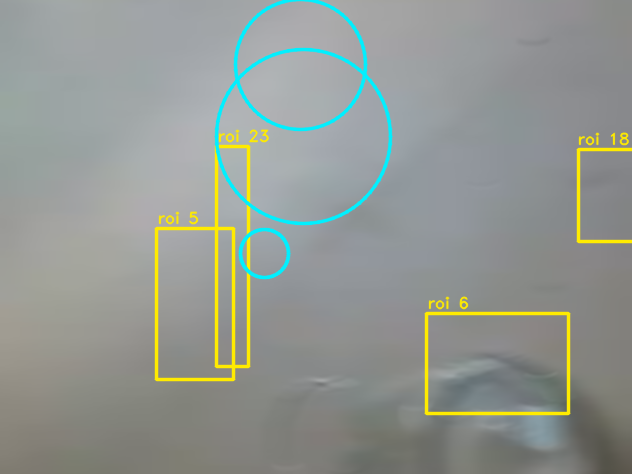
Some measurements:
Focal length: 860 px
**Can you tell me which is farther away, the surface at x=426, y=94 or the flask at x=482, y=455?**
The farther one is the surface at x=426, y=94.

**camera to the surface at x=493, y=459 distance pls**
Estimated at 0.393 meters.

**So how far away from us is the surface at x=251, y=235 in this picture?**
Approximately 0.516 meters.

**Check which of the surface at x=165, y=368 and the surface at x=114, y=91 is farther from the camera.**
It's the surface at x=114, y=91.

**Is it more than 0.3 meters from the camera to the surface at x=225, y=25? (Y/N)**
Y

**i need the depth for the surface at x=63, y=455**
Estimated at 0.555 meters.

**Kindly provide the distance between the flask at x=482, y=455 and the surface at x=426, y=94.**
They're about 0.197 meters apart.

